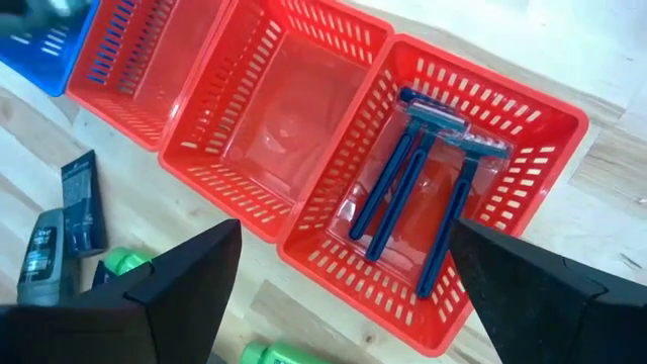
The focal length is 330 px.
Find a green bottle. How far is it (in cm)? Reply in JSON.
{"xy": [124, 258], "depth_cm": 29.3}
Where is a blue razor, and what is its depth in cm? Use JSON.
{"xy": [479, 146], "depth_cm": 21.1}
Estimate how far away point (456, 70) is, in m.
0.185
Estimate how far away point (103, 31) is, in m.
0.270
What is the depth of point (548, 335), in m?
0.068
